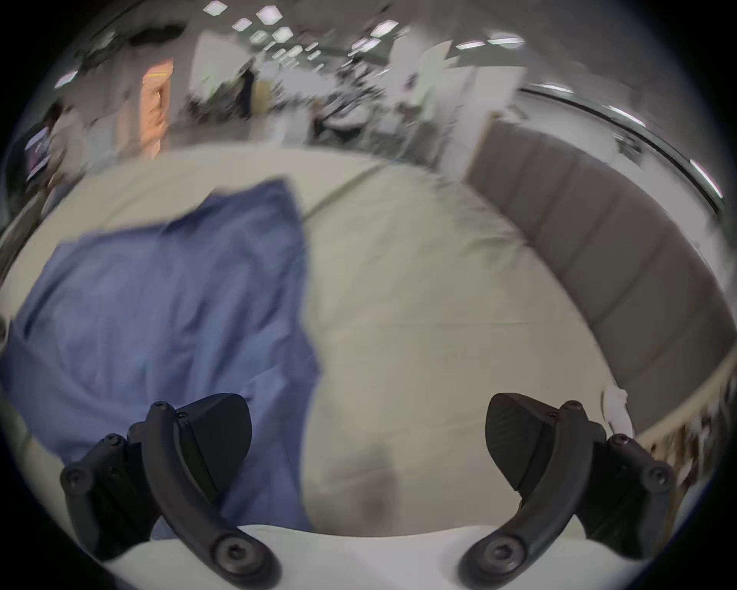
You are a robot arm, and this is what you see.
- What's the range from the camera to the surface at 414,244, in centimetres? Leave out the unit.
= 34.6
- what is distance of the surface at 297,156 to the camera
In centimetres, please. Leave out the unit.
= 56.4
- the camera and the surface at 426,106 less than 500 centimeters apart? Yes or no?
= yes
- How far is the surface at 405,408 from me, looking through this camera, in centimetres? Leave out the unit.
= 17.0
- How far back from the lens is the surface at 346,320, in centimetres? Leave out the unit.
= 21.5
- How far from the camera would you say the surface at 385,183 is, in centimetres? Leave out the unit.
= 53.2
